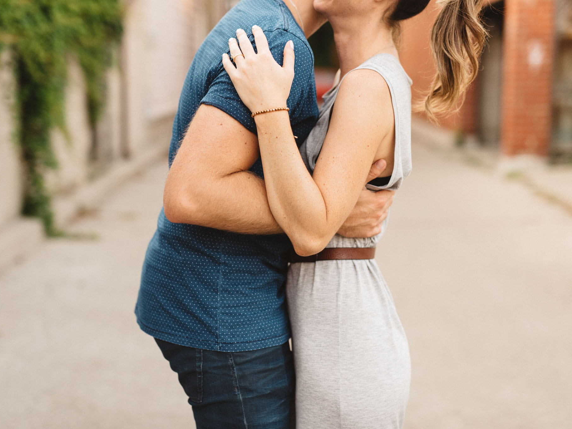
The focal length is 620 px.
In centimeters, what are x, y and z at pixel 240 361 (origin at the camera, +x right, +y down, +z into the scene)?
(-10, 33, 139)

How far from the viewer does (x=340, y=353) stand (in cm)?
145

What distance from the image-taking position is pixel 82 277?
462 cm

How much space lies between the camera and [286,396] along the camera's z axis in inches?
58.1

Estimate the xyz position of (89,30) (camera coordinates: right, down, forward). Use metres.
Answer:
(-2.13, -1.99, 6.72)

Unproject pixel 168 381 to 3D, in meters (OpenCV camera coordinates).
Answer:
(-0.61, 0.86, 3.19)

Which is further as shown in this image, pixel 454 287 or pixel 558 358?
pixel 454 287

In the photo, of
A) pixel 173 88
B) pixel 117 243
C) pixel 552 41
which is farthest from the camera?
pixel 173 88

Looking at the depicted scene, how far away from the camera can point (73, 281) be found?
4520 mm

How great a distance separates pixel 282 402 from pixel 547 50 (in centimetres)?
952

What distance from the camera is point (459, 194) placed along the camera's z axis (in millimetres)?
8087

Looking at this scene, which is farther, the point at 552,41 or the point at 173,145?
the point at 552,41

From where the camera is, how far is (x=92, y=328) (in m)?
3.75

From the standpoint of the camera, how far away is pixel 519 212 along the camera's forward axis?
22.6 feet

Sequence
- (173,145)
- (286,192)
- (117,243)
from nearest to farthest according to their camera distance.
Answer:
(286,192), (173,145), (117,243)

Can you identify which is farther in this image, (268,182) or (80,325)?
(80,325)

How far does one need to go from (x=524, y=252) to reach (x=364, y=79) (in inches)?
177

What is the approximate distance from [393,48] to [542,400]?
222 centimetres

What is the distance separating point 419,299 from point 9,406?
271cm

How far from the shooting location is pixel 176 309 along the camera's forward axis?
4.66 ft

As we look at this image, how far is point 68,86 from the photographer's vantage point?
6.30 meters

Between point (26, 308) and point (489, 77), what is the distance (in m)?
11.4

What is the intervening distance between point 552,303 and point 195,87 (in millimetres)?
3626
